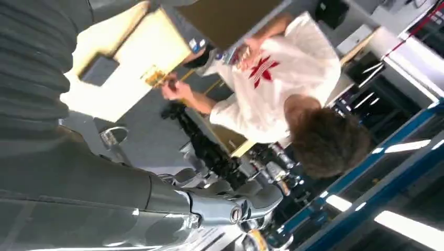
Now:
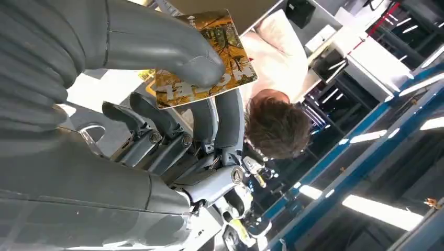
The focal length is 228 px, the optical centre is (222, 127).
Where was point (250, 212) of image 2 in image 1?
[270, 222]
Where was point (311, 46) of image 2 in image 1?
[344, 48]
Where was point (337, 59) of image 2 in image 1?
[373, 62]
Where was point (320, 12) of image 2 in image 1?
[354, 11]
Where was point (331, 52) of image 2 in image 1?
[366, 54]
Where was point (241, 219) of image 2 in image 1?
[260, 230]
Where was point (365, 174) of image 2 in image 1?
[403, 187]
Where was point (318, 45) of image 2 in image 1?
[352, 47]
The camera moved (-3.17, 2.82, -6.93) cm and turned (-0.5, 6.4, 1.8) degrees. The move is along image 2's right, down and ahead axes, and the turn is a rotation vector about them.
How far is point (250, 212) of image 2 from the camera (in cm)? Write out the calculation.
Match in image 1: (270, 222)
Lens distortion: small
With the camera's turn undone = (270, 222) rotated by (0.5, -6.4, -1.8) degrees = (247, 217)
Parallax in y = 217 − 212 = 5 px, too small to triangulate
Depth ≈ 212.4 cm
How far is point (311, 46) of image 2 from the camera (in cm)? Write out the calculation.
Match in image 1: (344, 48)
Lens distortion: small
With the camera's turn undone = (344, 48) rotated by (0.5, -6.4, -1.8) degrees = (311, 47)
Parallax in y = 47 − 46 = 1 px, too small to triangulate
Depth ≈ 278.2 cm
